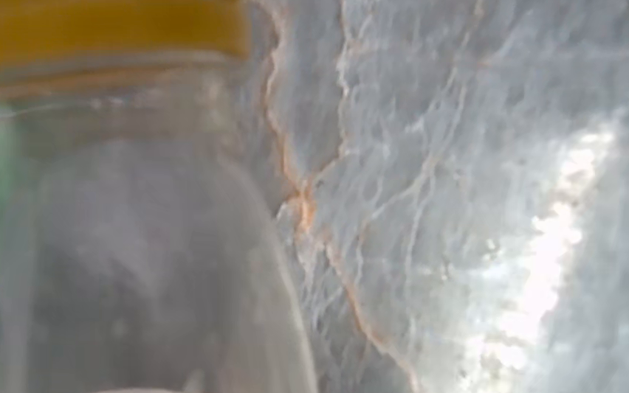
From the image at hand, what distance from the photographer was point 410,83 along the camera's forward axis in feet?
0.365

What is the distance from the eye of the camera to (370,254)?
0.111 meters

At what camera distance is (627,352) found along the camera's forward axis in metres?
0.111

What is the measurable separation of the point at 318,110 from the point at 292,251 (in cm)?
2.8

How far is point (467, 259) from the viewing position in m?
0.111

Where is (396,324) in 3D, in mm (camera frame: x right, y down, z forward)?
(16, 26, 111)

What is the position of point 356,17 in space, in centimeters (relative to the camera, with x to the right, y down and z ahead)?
(0.7, -3.2, 11.1)

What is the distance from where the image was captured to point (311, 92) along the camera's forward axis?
111 mm

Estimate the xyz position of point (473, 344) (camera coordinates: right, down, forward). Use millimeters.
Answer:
(31, 29, 111)

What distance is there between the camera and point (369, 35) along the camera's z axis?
111 mm

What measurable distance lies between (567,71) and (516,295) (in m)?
0.039

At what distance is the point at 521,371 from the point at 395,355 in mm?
24

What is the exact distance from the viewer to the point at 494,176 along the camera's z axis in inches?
4.37

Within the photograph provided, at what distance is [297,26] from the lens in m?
0.111

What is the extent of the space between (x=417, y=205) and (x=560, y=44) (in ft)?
0.114

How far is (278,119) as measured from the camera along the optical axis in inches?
4.38

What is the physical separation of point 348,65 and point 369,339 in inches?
2.10
